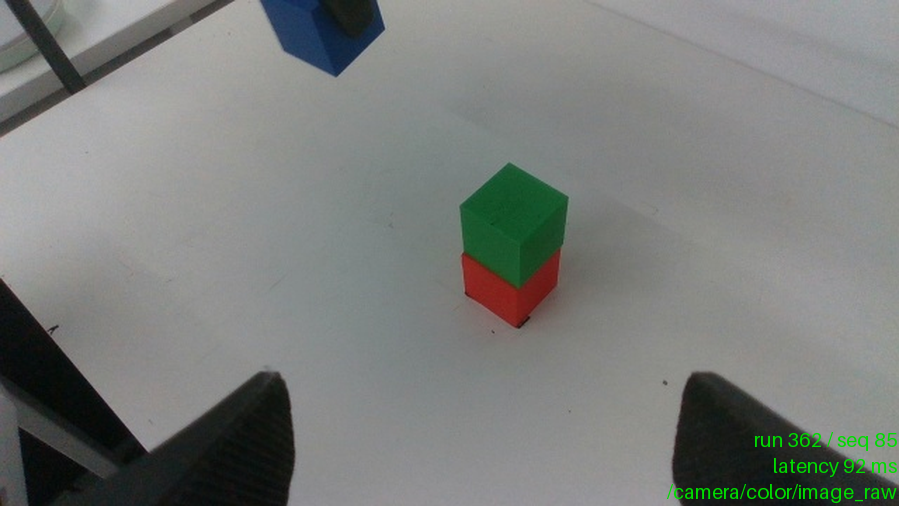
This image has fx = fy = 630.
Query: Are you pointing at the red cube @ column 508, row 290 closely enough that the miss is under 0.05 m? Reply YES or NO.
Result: NO
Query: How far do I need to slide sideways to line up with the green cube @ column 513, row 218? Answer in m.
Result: right: 0.031 m
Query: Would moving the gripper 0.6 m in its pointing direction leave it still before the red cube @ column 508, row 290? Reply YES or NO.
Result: NO
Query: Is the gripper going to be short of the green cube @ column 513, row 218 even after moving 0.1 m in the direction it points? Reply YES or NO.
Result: YES
